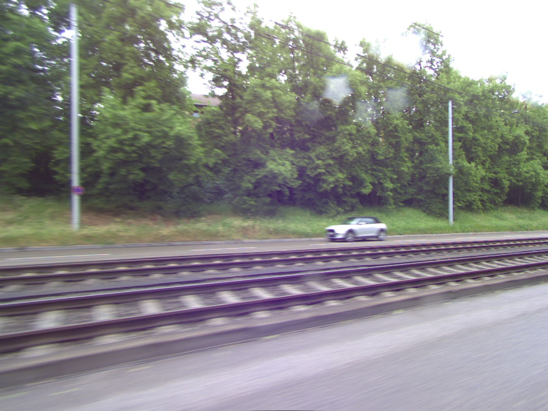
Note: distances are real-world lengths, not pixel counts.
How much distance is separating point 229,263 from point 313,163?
54.3ft

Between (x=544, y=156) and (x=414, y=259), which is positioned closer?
(x=414, y=259)

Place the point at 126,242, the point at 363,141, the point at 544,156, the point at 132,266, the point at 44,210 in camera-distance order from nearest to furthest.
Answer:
the point at 132,266 → the point at 126,242 → the point at 44,210 → the point at 363,141 → the point at 544,156

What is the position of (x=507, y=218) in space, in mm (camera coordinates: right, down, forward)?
(24847, 1356, 34899)

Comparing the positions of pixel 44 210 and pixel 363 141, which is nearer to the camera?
pixel 44 210

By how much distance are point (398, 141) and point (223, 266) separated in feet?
82.8

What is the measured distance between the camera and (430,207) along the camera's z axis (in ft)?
103

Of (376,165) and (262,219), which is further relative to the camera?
(376,165)

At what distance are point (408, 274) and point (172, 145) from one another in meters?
14.8

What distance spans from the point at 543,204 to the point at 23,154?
188 feet

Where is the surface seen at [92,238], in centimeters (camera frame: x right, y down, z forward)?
(-828, 144, 1570)

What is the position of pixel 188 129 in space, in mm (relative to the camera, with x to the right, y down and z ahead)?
(-4323, -3715, 17380)

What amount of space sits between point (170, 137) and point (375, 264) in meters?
13.3

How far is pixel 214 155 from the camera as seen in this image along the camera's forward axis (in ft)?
67.4

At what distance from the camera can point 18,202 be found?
17.6 m

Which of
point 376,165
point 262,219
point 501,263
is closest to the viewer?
point 501,263

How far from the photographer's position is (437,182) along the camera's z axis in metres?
31.3

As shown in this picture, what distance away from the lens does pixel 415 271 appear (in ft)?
27.2

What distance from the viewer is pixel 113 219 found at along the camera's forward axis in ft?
59.6

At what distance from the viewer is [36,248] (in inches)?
561

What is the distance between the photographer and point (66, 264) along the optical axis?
337 inches

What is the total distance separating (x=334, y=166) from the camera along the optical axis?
965 inches

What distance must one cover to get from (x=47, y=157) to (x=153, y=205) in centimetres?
1203
